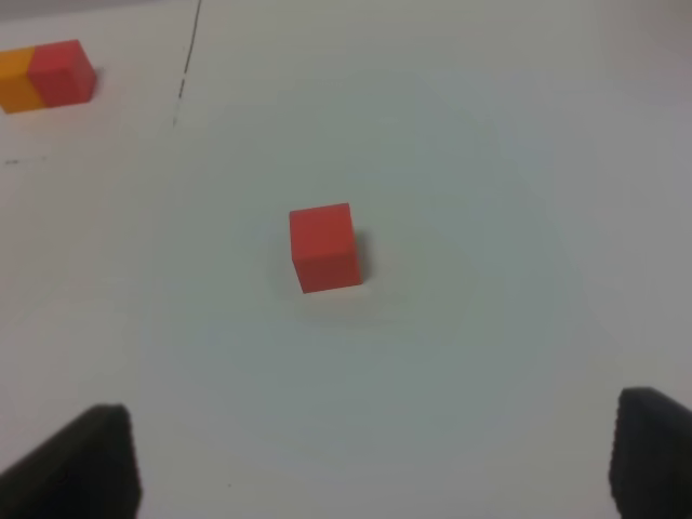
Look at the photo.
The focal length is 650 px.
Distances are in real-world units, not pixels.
A straight line from the point at (x=650, y=417) to the point at (x=159, y=150) would be 48 cm long.
The range from the camera to the red cube located at (x=325, y=247) is 39 cm.
When the point at (x=159, y=150) and the point at (x=383, y=320) are compared by distance to the camera, the closer is the point at (x=383, y=320).
Of the point at (x=625, y=97) and the point at (x=120, y=489), the one in front from the camera's view is the point at (x=120, y=489).
In camera coordinates, the point at (x=650, y=417) has a depth of 10 cm.
